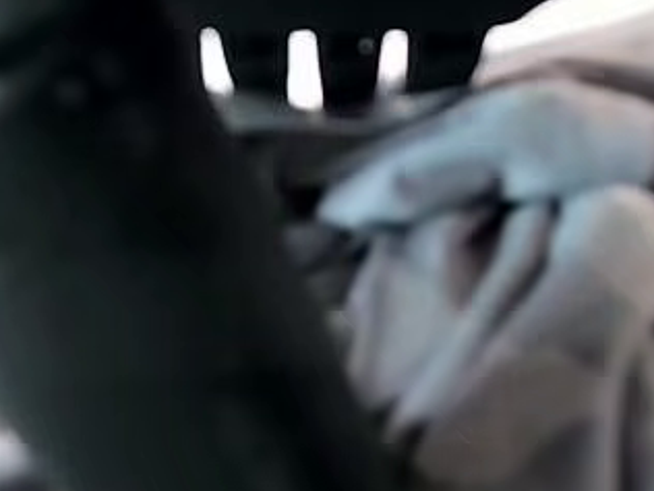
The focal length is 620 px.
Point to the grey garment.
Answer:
(568, 249)

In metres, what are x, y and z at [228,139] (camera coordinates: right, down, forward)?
(-0.010, -0.011, 0.065)

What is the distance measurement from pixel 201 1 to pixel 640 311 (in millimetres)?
84

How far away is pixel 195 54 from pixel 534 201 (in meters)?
0.080

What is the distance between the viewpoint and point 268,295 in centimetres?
6.8

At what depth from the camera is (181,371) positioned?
0.063m

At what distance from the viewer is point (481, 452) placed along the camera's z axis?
100mm

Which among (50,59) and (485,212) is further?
(485,212)

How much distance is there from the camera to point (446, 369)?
0.106m

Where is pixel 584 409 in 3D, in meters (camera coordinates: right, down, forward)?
(0.040, 0.025, 0.099)

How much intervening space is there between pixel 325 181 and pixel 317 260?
0.059 feet

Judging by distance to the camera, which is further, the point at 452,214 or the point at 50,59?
the point at 452,214

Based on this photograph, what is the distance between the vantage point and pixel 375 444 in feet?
0.271

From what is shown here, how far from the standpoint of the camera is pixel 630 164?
0.123m

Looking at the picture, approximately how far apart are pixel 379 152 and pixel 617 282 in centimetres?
5.4

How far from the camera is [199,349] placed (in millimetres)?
63

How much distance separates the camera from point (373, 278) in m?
0.126

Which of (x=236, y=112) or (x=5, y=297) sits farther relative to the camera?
(x=236, y=112)
